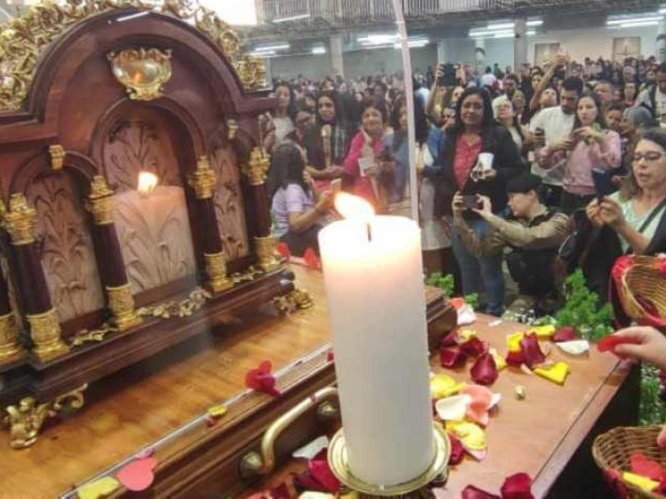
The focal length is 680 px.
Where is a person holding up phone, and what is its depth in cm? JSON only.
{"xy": [583, 155], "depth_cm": 448.1}
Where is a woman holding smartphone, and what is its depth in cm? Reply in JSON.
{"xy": [473, 178], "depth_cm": 382.9}
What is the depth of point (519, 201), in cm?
375.3
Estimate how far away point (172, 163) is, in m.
2.050
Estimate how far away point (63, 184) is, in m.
1.833
